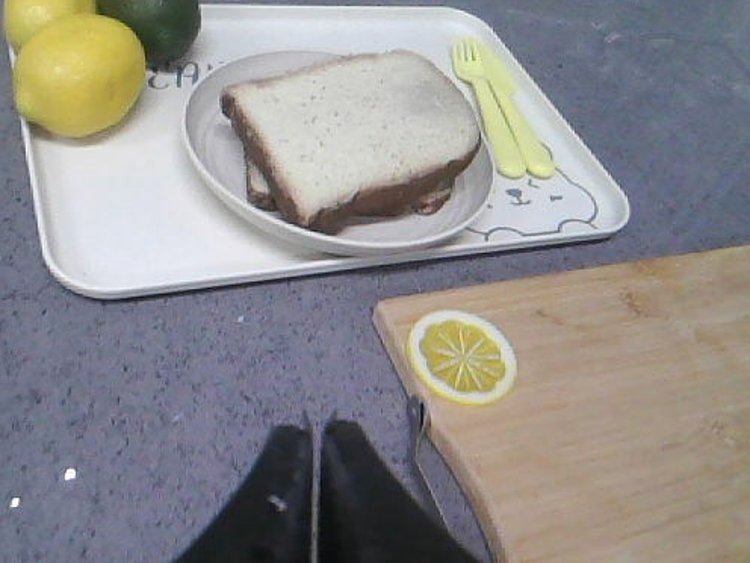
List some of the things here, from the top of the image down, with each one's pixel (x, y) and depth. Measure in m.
- yellow fork: [467, 65], 0.587 m
- yellow lemon: [77, 76], 0.415 m
- sandwich: [328, 146], 0.419 m
- white plate: [215, 150], 0.470 m
- yellow knife: [539, 161], 0.522 m
- white tray: [123, 212], 0.422 m
- lemon slice: [461, 356], 0.377 m

